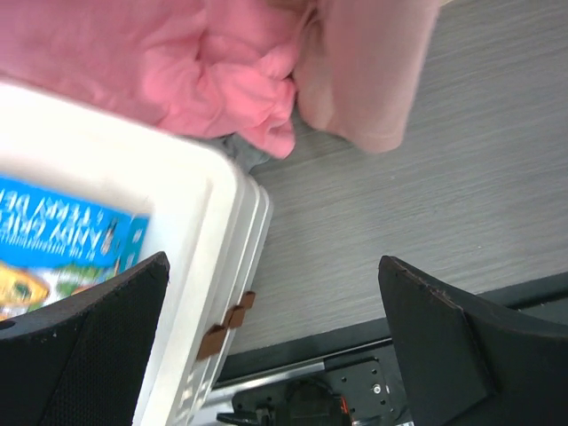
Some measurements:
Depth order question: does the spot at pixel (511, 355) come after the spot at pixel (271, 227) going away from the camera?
no
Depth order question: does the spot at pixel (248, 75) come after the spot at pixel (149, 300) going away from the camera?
yes
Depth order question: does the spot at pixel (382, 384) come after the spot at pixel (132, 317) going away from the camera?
yes
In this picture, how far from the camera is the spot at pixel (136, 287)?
Close to 0.113 metres.
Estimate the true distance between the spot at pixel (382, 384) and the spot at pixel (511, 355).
Looks like 0.436 metres.
